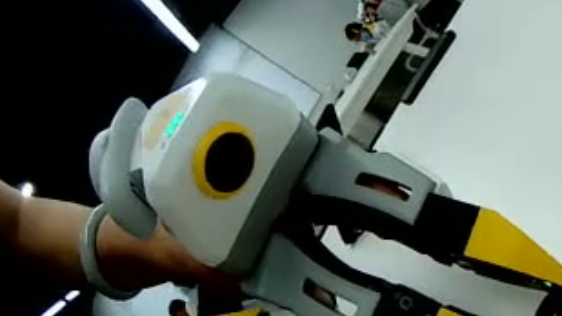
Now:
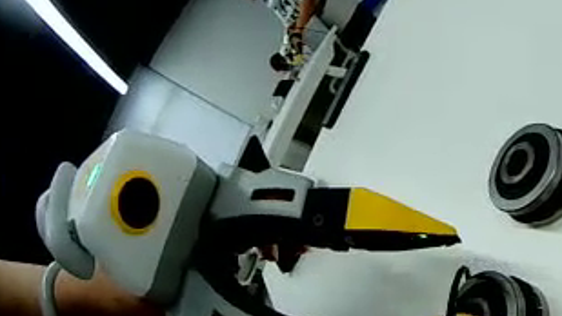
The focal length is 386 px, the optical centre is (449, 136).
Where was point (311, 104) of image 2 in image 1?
[386, 79]
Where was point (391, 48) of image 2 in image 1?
[480, 33]
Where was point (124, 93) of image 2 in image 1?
[195, 51]
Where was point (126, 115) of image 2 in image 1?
[195, 73]
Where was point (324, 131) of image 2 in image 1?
[402, 107]
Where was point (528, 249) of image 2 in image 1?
out of view
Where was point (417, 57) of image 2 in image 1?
[509, 42]
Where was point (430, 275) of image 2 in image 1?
hidden
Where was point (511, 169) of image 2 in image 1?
out of view
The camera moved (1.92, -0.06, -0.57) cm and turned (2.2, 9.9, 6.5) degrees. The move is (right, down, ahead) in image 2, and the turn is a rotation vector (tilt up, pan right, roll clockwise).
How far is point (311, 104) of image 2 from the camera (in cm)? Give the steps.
Same point in image 1: (386, 79)
Lens distortion: too large to triangulate
Depth by eye ≈ 212.0 cm
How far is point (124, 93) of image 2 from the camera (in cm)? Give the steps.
Same point in image 1: (195, 51)
Lens distortion: too large to triangulate
Depth by eye ≈ 327.0 cm
